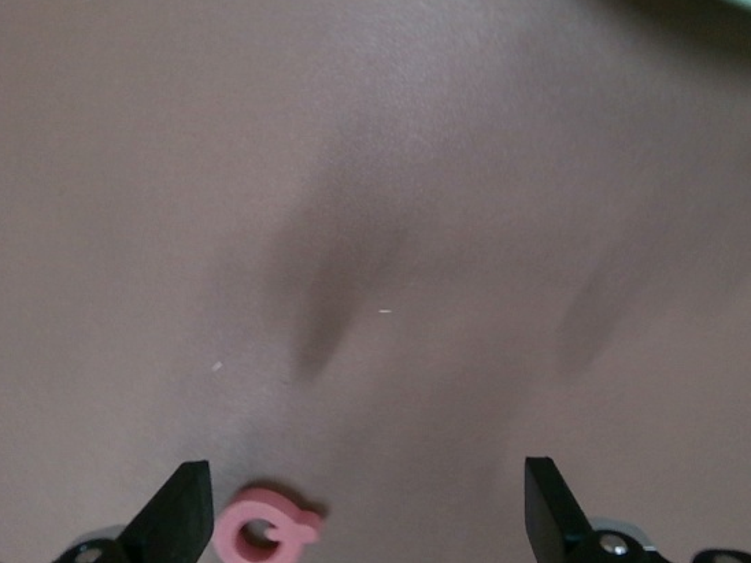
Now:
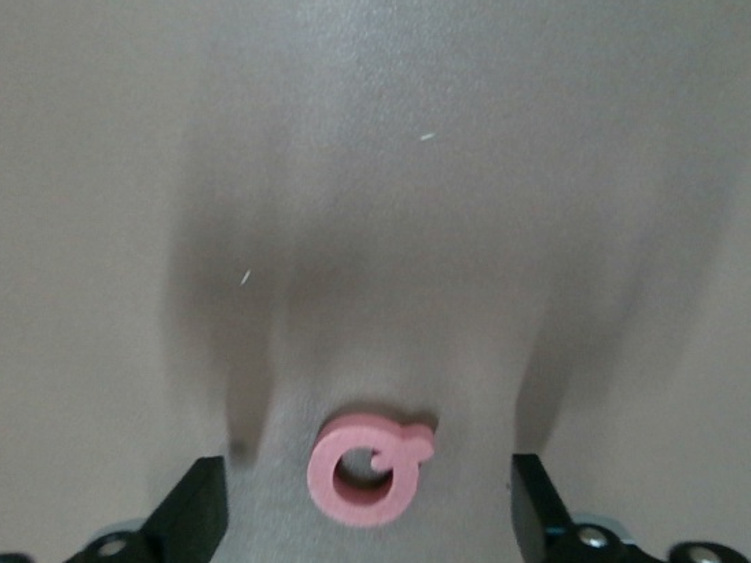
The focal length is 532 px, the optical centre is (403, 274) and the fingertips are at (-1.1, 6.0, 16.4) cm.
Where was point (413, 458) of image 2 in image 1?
[299, 538]
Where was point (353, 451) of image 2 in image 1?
[256, 520]
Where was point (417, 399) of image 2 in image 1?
[317, 493]
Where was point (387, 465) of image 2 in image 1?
[279, 537]
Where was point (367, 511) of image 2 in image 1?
out of view
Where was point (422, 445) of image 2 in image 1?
[309, 531]
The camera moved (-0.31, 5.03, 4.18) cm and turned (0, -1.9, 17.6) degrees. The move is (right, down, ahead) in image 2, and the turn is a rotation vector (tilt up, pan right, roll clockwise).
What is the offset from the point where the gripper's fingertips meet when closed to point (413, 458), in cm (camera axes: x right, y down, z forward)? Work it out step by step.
Same point in image 1: (299, 538)
Lens distortion: small
Without the rotation = (299, 538) rotated by (0, 1.9, -17.6) degrees = (401, 553)
Disparity in y = 553 - 458 = 95 px
Pixels from centre = 553 - 274 = 279 px
Depth = (focal length * move down - pixels from centre * move ahead) / disparity = (532 * 5.03 - 279 * 4.18) / 95 = (2675.96 - 1166.22) / 95 = 1509.74 / 95 = 15.9 cm
Right of the camera = (x - centre x) * depth / focal length = (413 - 403) * 15.9 / 532 = 0.3 cm
Down from the camera = (y - centre y) * depth / focal length = (458 - 274) * 15.9 / 532 = 5.5 cm
Offset = (right, down, depth) - fingertips = (0.3, 5.5, 15.9) - (-1.1, 6.0, 16.4) = (1.4, -0.5, -0.5) cm
Would closing now pinch that exact spot? yes
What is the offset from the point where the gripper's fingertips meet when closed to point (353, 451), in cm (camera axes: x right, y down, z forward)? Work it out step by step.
Same point in image 1: (256, 520)
Lens distortion: small
Without the rotation = (256, 520) rotated by (0, 1.9, -17.6) degrees = (355, 549)
Disparity in y = 549 - 451 = 98 px
Pixels from centre = 549 - 274 = 275 px
Depth = (focal length * move down - pixels from centre * move ahead) / disparity = (532 * 5.03 - 275 * 4.18) / 98 = (2675.96 - 1149.5) / 98 = 1526.46 / 98 = 15.6 cm
Right of the camera = (x - centre x) * depth / focal length = (353 - 403) * 15.6 / 532 = -1.5 cm
Down from the camera = (y - centre y) * depth / focal length = (451 - 274) * 15.6 / 532 = 5.2 cm
Offset = (right, down, depth) - fingertips = (-1.5, 5.2, 15.6) - (-1.1, 6.0, 16.4) = (-0.4, -0.8, -0.8) cm
Would closing now pinch that exact spot? yes
